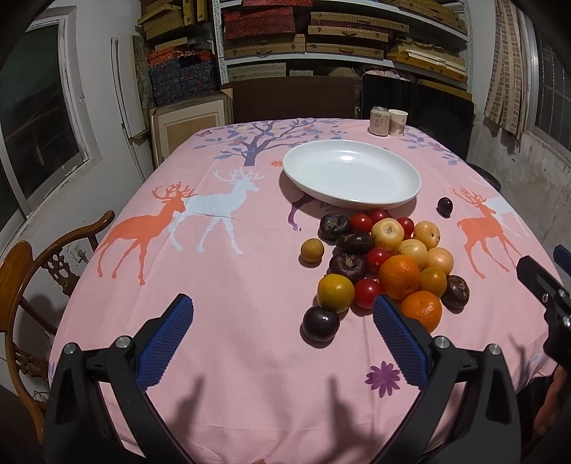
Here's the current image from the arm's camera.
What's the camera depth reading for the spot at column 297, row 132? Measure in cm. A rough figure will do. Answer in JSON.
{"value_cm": 62}

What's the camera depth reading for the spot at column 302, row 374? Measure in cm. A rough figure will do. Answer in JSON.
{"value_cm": 16}

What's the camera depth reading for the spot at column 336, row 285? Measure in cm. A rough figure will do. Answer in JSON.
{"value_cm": 19}

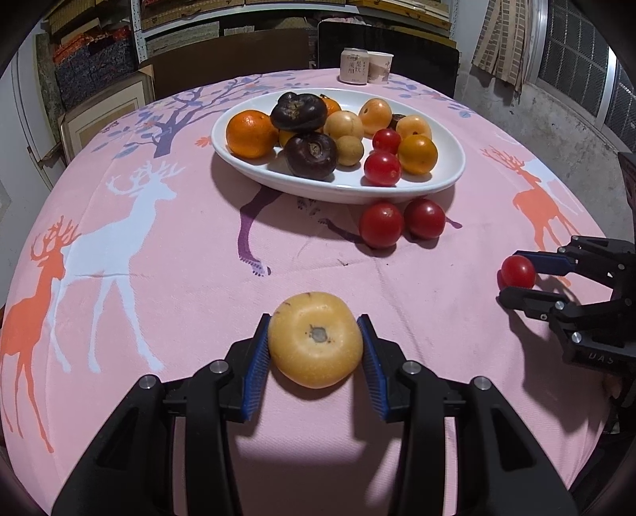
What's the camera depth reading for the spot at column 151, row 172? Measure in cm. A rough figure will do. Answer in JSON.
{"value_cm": 22}

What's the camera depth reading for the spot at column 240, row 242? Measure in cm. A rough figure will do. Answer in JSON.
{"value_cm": 16}

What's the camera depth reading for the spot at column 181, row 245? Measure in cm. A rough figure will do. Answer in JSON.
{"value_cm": 16}

